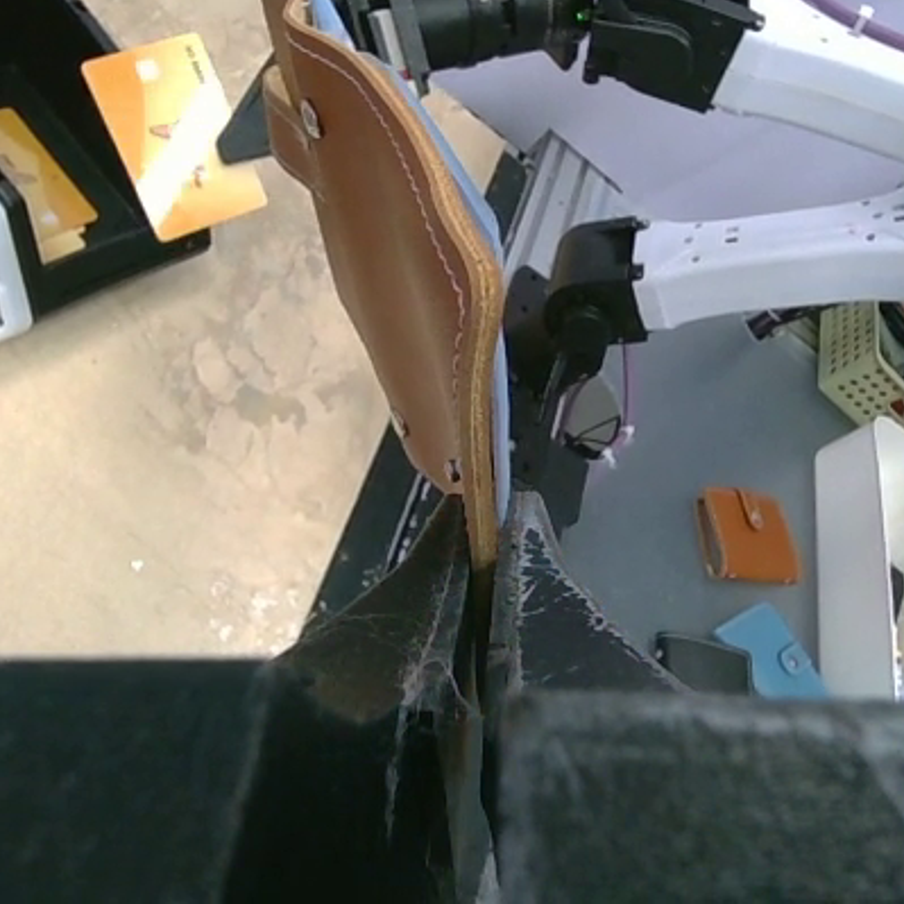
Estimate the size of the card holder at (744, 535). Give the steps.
Physical span ≈ 8.1 cm
Edge pixels: (748, 490), (748, 581)
Apparent span = 581 − 490 = 91 px
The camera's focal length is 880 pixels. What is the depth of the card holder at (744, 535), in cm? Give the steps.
Distance from the camera = focal length × physical span ÷ apparent span = 880 × 8.1 ÷ 91 = 78.3 cm
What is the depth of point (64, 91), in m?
0.539
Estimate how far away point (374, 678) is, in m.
0.073
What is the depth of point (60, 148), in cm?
54.3
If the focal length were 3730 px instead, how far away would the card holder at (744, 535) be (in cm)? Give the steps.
Distance from the camera = focal length × physical span ÷ apparent span = 3730 × 8.1 ÷ 91 = 332.0 cm
